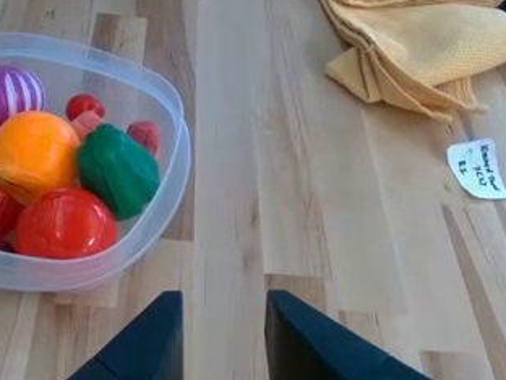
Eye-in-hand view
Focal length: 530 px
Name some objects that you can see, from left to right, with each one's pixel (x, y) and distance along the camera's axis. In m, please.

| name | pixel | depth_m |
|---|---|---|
| red tomato | [62, 223] | 0.277 |
| red tomato | [86, 103] | 0.346 |
| green bell pepper | [115, 168] | 0.293 |
| red strawberry | [145, 133] | 0.356 |

